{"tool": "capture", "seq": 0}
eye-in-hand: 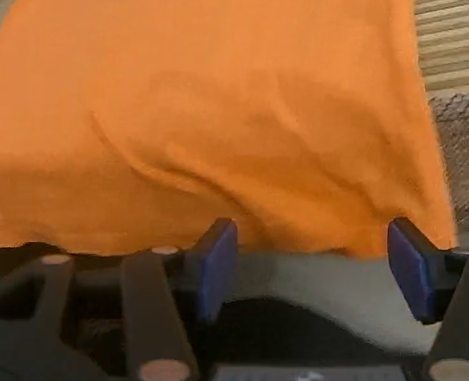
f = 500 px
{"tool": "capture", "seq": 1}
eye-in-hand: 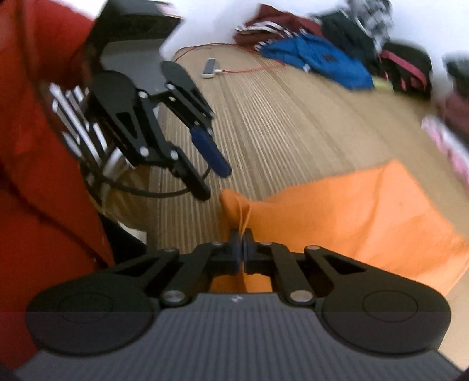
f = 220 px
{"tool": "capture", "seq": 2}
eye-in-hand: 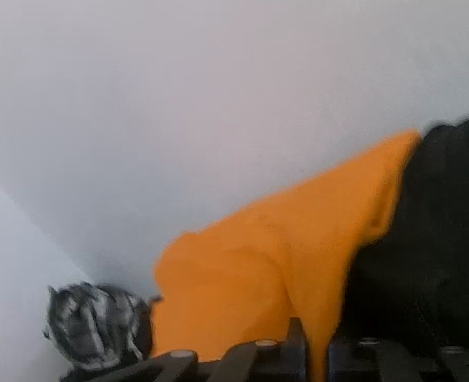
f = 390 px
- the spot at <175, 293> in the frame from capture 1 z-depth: 60 mm
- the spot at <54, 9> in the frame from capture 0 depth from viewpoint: 388 mm
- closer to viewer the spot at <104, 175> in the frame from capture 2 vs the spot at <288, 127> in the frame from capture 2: the spot at <288, 127> in the frame from capture 2
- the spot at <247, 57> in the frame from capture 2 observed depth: 280 mm
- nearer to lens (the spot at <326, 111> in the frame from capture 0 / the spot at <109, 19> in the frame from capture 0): the spot at <326, 111> in the frame from capture 0
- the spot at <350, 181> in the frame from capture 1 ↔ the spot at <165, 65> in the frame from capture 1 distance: 249 mm
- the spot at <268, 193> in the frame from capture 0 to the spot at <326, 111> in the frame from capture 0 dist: 47 mm
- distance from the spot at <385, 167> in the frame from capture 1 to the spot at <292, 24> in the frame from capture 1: 657 mm
